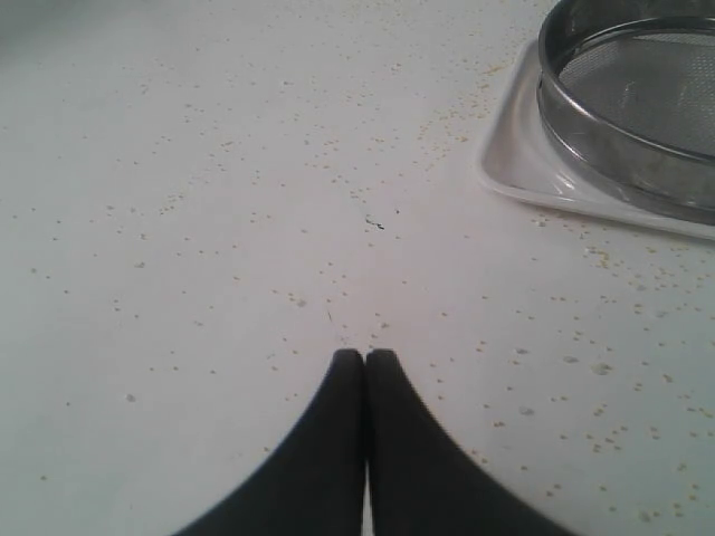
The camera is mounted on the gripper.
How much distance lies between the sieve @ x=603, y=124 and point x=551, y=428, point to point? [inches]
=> 6.2 inches
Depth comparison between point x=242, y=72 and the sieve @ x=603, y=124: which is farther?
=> point x=242, y=72
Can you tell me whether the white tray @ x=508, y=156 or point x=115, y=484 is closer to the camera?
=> point x=115, y=484
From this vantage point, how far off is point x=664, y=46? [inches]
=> 15.8 inches
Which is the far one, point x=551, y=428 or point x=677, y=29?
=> point x=677, y=29
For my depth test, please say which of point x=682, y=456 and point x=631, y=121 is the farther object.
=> point x=631, y=121
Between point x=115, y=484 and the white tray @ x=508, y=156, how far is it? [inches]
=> 10.9 inches
